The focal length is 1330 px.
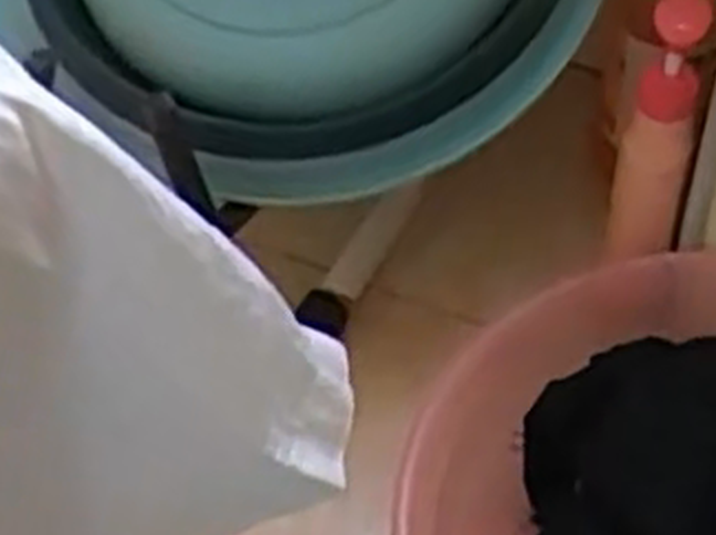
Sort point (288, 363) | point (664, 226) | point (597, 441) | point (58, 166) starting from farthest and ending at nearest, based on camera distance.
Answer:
1. point (664, 226)
2. point (597, 441)
3. point (288, 363)
4. point (58, 166)

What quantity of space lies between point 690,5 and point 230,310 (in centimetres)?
41.7

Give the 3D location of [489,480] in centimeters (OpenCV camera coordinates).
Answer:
(7.5, 12.2, 75.3)

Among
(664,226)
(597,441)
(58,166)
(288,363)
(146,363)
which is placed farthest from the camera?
(664,226)

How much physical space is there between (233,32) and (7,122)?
0.433m

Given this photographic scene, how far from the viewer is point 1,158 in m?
0.337

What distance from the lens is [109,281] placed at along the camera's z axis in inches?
15.30

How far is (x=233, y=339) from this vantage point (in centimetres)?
43.6

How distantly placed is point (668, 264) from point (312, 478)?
33.9 centimetres

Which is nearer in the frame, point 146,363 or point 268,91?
point 146,363

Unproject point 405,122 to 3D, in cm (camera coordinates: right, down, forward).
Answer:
(2.7, -8.2, 75.3)

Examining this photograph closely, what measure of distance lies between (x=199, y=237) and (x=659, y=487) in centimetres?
39.7

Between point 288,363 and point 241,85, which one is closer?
point 288,363

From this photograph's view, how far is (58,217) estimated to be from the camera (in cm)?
35.8

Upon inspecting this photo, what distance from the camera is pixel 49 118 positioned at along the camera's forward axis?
0.356 meters

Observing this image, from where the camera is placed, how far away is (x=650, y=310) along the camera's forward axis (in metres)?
0.751

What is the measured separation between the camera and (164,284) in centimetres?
40.6

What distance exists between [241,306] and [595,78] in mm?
606

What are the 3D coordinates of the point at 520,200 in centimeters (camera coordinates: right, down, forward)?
(12.2, -5.1, 99.0)

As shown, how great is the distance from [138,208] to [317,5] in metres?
0.404

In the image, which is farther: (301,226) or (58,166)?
(301,226)

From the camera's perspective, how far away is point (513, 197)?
39.05 inches

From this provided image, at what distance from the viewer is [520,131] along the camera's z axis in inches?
38.93
